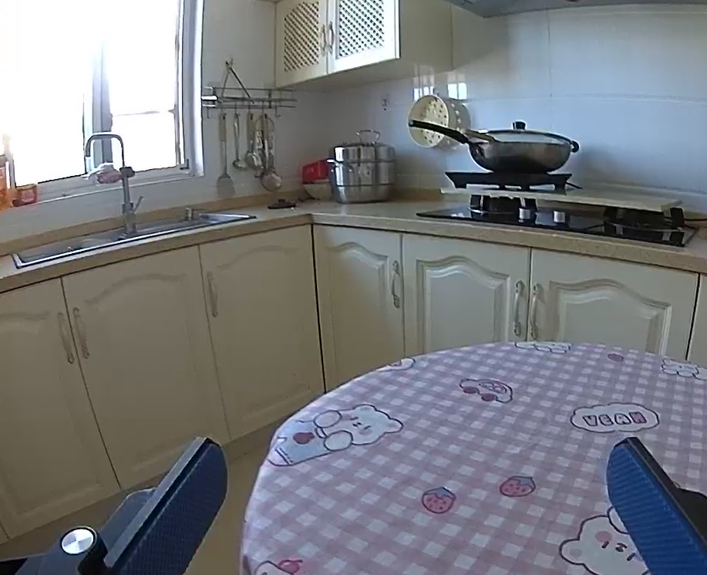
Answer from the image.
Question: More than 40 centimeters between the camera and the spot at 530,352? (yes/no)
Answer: yes

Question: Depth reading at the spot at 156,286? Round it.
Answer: 127 centimeters

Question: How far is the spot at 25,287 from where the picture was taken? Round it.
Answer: 100 centimeters

